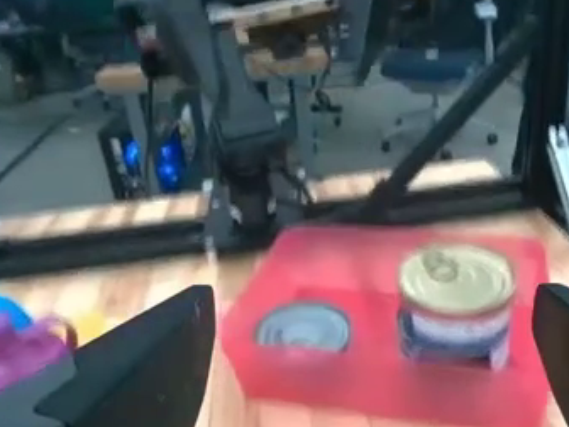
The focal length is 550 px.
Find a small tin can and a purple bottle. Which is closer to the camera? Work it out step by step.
Small tin can: pixel (456, 277), depth ≈ 39.8 cm
Purple bottle: pixel (12, 353), depth ≈ 23.0 cm
Depths: 23.0 < 39.8
Closer to the camera: purple bottle
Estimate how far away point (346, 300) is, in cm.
55.9
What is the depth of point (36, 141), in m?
3.89
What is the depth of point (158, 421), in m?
0.08
